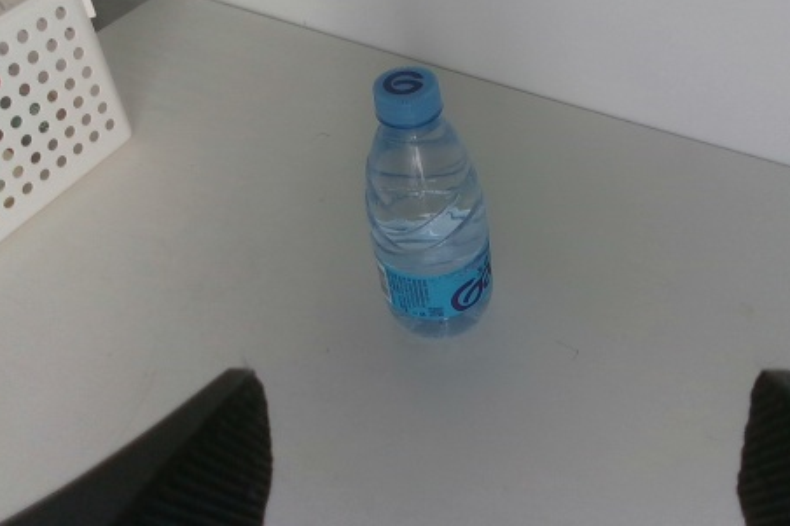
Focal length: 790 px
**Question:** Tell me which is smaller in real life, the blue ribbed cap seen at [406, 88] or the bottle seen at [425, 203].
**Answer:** The blue ribbed cap.

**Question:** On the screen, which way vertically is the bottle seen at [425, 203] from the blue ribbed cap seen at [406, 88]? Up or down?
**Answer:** Down.

